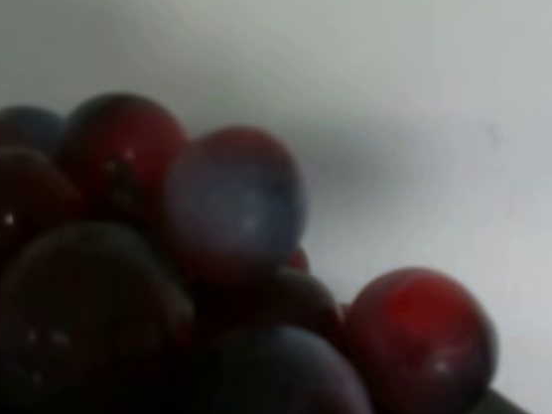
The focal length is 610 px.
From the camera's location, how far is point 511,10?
0.16 meters

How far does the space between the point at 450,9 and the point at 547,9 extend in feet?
0.08

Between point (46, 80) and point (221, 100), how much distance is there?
48mm

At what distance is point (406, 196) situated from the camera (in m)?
0.17

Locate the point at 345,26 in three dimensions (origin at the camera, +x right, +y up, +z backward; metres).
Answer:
(0.019, 0.049, -0.165)

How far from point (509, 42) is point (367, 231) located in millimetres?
64

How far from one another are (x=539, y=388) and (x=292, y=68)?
12.0 centimetres

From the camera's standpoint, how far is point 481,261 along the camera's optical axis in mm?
177

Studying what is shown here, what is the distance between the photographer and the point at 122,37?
16.6 cm

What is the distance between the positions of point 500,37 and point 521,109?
20 millimetres

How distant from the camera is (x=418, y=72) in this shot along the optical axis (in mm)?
167

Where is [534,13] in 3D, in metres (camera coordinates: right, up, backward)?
(0.069, 0.051, -0.163)

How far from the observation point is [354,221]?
6.89 inches

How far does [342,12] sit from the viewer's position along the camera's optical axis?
16.4 cm

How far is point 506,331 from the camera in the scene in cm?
18.1

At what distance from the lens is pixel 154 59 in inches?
6.59

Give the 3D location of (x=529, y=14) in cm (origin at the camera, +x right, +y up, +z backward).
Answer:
(6.7, 5.1, -16.3)

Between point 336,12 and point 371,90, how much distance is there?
23 millimetres
